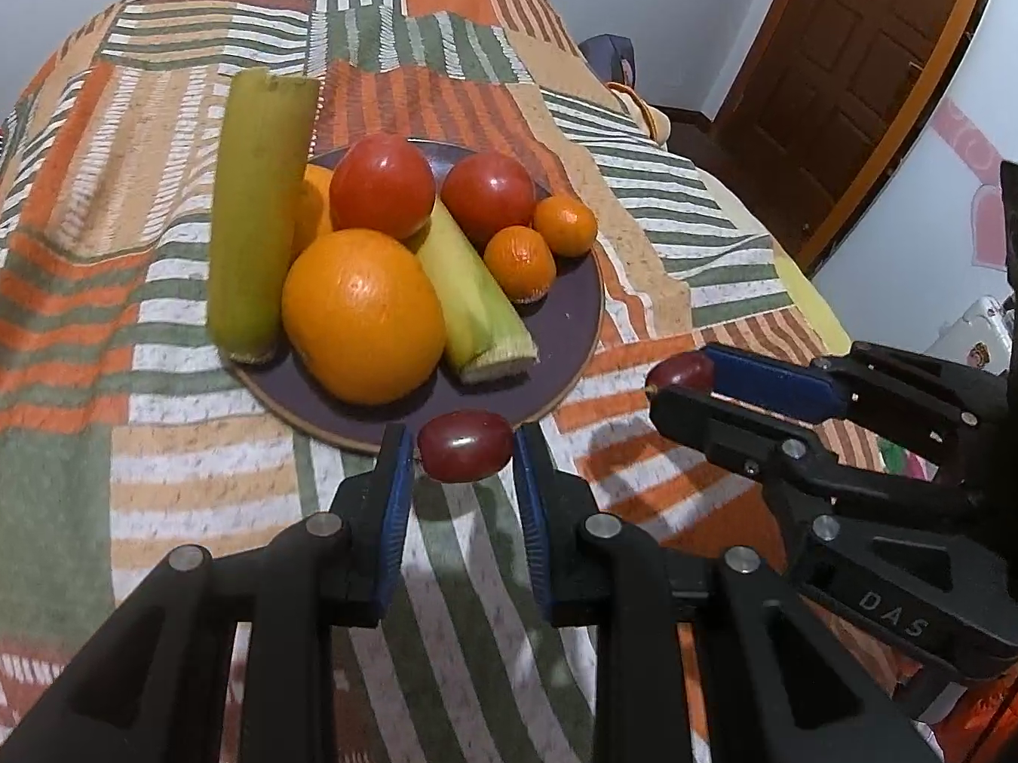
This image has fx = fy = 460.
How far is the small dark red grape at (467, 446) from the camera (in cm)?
12.8
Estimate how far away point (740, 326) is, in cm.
26.8
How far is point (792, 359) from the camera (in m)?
0.249
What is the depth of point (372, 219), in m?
0.177
